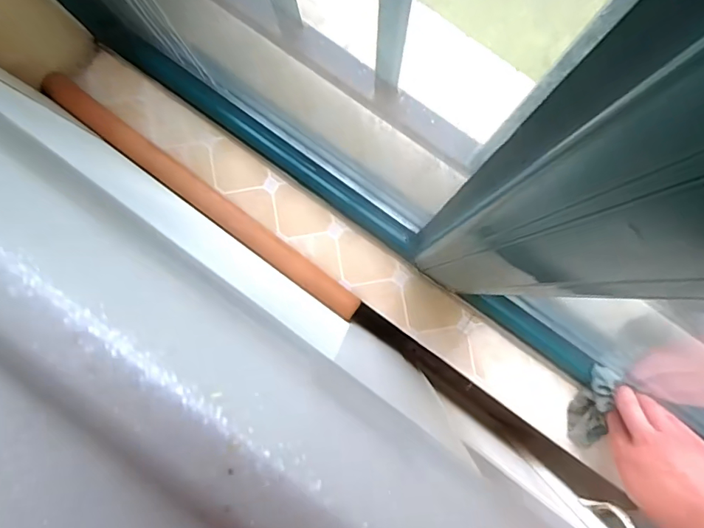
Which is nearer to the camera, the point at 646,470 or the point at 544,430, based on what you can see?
the point at 646,470

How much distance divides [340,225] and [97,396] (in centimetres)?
55.6

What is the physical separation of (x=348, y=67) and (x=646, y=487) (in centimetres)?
52.7

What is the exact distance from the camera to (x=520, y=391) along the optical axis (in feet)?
2.022

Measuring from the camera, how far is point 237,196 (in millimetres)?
625

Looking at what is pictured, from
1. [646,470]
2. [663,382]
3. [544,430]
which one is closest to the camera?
[646,470]

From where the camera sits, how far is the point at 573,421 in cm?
60.4

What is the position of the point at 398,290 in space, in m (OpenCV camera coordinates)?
(0.058, 0.033, 0.622)

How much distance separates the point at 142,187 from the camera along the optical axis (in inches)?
23.27

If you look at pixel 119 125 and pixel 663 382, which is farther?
pixel 119 125

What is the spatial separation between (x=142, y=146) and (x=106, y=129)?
0.164 ft

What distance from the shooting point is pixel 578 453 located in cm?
60.3

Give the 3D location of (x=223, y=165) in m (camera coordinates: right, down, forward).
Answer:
(-0.163, -0.126, 0.635)

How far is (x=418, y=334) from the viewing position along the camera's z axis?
620 millimetres

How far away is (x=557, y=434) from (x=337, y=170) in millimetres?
420

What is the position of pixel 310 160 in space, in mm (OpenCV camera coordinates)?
(-52, -128, 618)

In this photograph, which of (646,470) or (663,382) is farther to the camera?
(663,382)

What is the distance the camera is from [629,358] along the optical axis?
57.5 cm

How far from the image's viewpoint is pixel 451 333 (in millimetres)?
620

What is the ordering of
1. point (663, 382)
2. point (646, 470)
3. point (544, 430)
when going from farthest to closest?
point (544, 430) > point (663, 382) > point (646, 470)

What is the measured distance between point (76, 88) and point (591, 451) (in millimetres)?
776

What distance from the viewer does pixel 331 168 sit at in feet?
2.017

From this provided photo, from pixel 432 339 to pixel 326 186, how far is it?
0.231m
